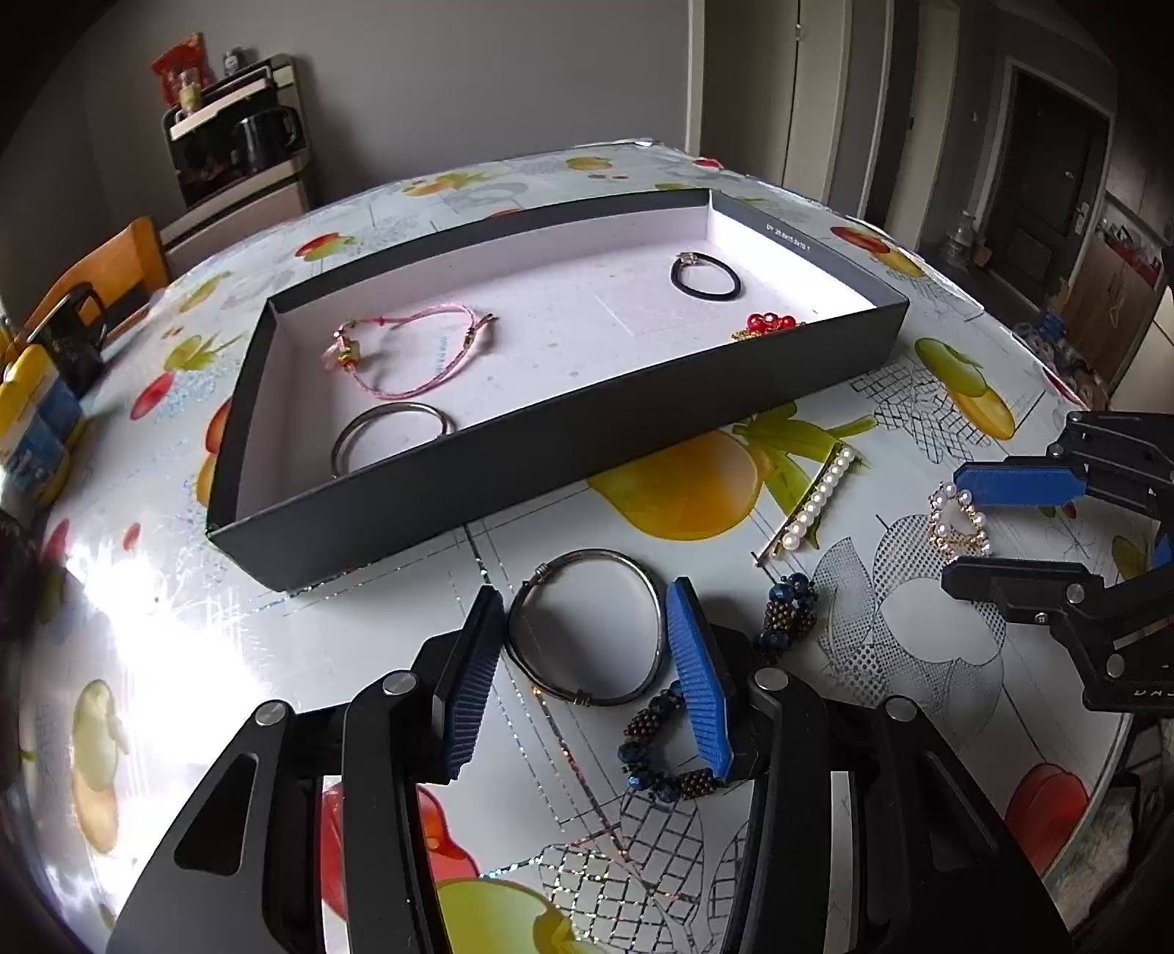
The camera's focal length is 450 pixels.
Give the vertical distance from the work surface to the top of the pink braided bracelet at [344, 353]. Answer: ~0.8 in.
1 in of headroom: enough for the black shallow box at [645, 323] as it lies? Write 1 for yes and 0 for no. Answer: 0
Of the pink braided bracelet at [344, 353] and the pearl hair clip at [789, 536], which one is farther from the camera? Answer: The pink braided bracelet.
